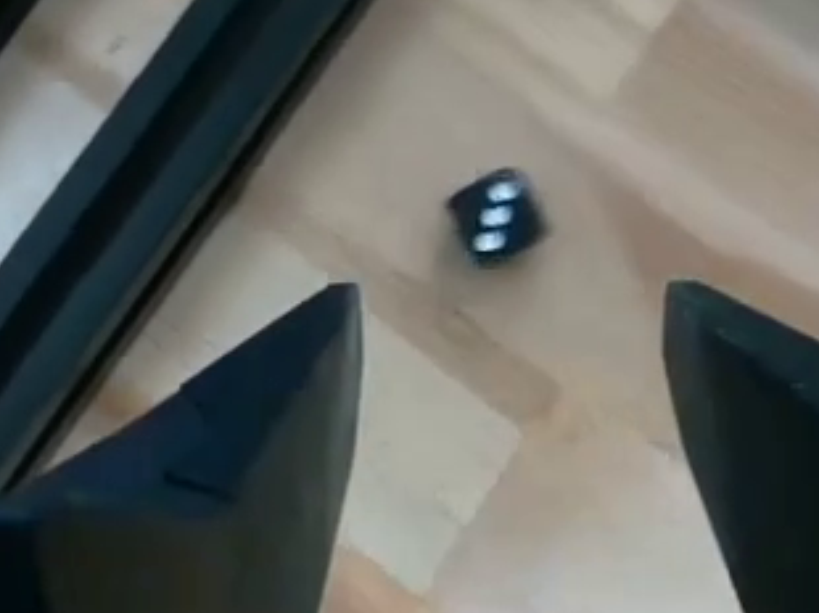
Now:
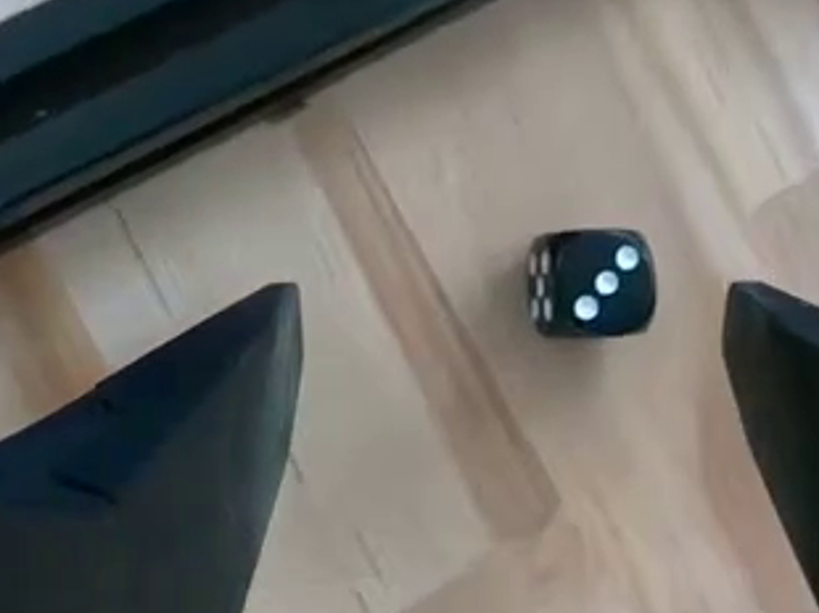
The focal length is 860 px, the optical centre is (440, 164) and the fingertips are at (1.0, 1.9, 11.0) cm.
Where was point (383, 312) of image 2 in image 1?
[369, 310]
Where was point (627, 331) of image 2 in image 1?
[532, 241]
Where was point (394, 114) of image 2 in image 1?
[320, 161]
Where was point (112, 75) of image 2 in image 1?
[99, 241]
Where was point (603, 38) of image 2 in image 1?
[437, 31]
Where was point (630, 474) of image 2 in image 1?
[598, 339]
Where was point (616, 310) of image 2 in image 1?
[517, 231]
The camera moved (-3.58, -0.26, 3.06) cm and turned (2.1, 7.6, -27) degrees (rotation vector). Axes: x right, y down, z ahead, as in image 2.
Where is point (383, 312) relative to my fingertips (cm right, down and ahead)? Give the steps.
Same point in image 1: (369, 310)
Lens distortion: small
Without the rotation = (369, 310) rotated by (-2.1, -7.6, 27) degrees = (187, 269)
Shift in x = 187 - 383 = -196 px
Pixels from centre = 187 - 440 = -253 px
Depth = (focal length * move right - pixels from centre * move ahead) / shift = (860 * (-3.58) - (-253) * 3.06) / (-196) = (-3078.8 - (-774.18)) / (-196) = -2304.62 / (-196) = 11.8 cm
Right of the camera = (x - centre x) * depth / focal length = (383 - 440) * 11.8 / 860 = -0.8 cm
Down from the camera = (y - centre y) * depth / focal length = (312 - 164) * 11.8 / 860 = 2.0 cm
From the fingertips = (right, down, depth) - fingertips = (-0.8, 2.0, 11.8) - (1.0, 1.9, 11.0) = (-1.8, 0.1, 0.8) cm
Would closing now pinch that exact spot? maybe
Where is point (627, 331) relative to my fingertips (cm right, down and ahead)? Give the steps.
Same point in image 1: (532, 241)
Lens distortion: small
Without the rotation = (532, 241) rotated by (-2.1, -7.6, 27) degrees = (370, 279)
Shift in x = 370 - 627 = -257 px
Pixels from centre = 370 - 440 = -70 px
Depth = (focal length * move right - pixels from centre * move ahead) / shift = (860 * (-3.58) - (-70) * 3.06) / (-257) = (-3078.8 - (-214.2)) / (-257) = -2864.6 / (-257) = 11.1 cm
Right of the camera = (x - centre x) * depth / focal length = (627 - 440) * 11.1 / 860 = 2.4 cm
Down from the camera = (y - centre y) * depth / focal length = (331 - 164) * 11.1 / 860 = 2.2 cm
From the fingertips = (right, down, depth) - fingertips = (2.4, 2.2, 11.1) - (1.0, 1.9, 11.0) = (1.4, 0.3, 0.1) cm
Would closing now pinch that exact spot? yes
